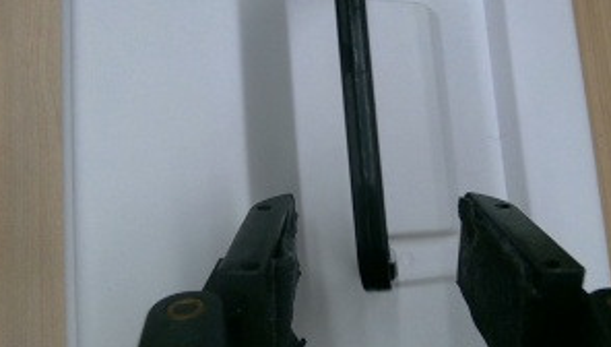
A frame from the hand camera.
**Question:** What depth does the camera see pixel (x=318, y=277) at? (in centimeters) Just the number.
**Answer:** 13.0

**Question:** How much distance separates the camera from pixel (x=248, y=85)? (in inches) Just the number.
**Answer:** 5.8

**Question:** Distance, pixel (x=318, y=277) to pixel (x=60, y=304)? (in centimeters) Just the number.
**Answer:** 18.2

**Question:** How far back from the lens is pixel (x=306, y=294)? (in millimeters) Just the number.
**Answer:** 129

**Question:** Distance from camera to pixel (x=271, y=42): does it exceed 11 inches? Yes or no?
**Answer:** no

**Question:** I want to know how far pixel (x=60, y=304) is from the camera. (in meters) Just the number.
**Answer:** 0.246

